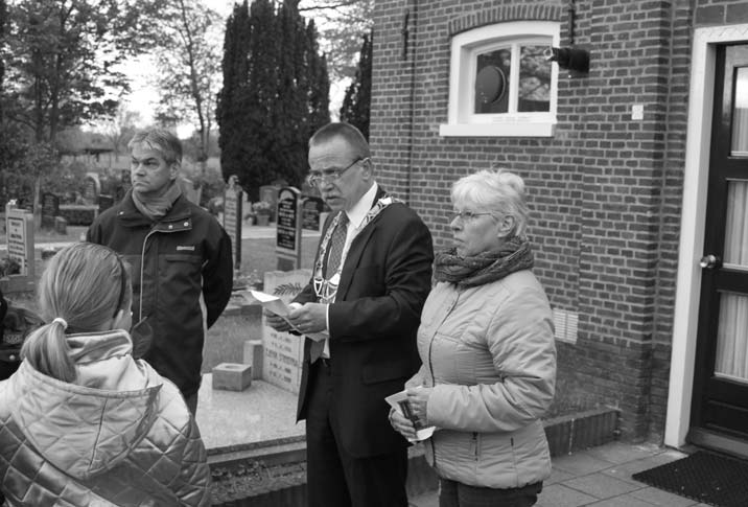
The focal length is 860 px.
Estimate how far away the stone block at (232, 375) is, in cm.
706.2
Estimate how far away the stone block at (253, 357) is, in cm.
748.4
